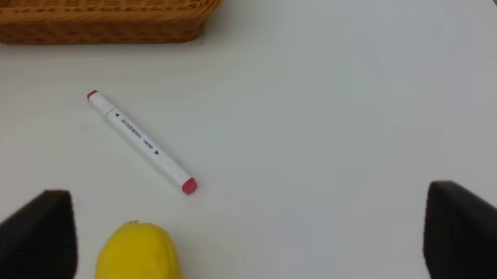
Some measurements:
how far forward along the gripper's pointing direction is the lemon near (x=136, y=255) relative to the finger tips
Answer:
Approximately 16.6 centimeters.
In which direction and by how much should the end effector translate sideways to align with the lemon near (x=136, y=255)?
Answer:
6.8 centimeters left.
